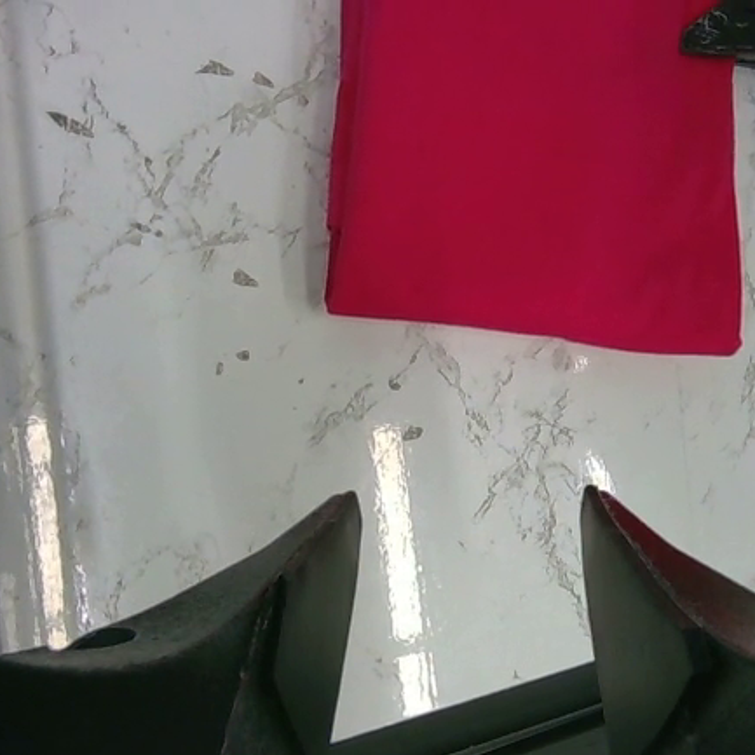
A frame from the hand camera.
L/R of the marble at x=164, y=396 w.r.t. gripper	Left
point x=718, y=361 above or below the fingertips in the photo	Above
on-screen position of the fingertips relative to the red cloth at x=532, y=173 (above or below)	Below
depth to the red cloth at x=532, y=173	34.3 cm
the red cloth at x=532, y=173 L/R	Right
